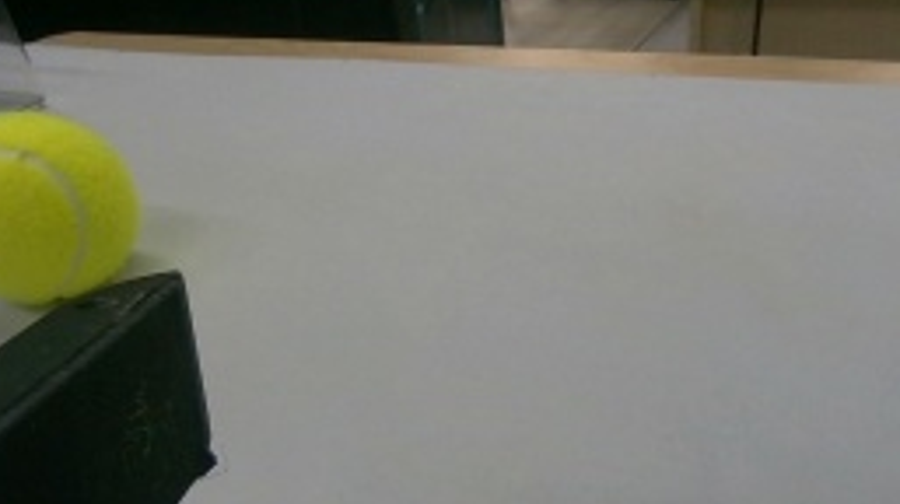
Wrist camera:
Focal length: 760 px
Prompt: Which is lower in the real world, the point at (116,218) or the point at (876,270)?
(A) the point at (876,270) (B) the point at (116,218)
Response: A

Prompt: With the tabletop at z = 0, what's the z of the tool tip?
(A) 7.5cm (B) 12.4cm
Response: A

